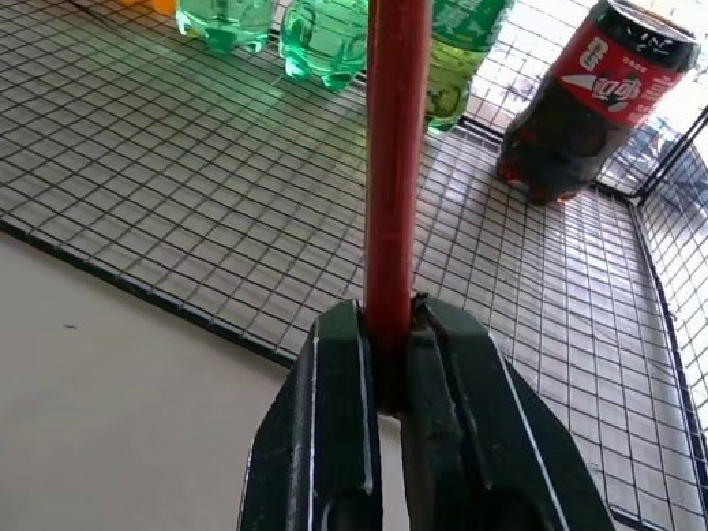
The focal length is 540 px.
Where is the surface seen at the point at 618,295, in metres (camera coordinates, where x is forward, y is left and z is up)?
(0.299, -0.144, -0.016)

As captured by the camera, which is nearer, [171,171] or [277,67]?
[171,171]

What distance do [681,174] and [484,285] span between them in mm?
212

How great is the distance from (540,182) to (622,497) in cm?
19.2

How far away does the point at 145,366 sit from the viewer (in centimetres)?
17.1

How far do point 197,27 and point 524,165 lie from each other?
0.22m

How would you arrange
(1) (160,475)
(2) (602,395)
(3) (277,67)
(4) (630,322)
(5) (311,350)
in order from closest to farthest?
1. (5) (311,350)
2. (1) (160,475)
3. (2) (602,395)
4. (4) (630,322)
5. (3) (277,67)

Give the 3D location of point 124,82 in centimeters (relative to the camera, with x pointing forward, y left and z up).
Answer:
(28.4, 12.4, 9.9)

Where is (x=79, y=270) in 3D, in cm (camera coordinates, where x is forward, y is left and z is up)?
(18.8, 9.9, -0.2)

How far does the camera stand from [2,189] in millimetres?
201

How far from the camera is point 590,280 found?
0.988 ft

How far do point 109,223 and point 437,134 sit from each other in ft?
0.77

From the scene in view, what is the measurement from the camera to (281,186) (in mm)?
267

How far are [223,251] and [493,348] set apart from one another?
0.528ft

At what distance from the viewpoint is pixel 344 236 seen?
254 mm

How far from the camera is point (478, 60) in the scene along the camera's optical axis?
0.31 m

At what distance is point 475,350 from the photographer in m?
0.08

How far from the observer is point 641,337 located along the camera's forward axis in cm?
27.5

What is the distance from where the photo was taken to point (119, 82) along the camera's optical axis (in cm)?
28.2

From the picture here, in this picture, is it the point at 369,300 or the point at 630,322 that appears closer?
the point at 369,300

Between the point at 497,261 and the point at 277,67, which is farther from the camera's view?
the point at 277,67

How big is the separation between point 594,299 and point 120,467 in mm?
241

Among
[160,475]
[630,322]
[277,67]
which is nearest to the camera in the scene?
[160,475]
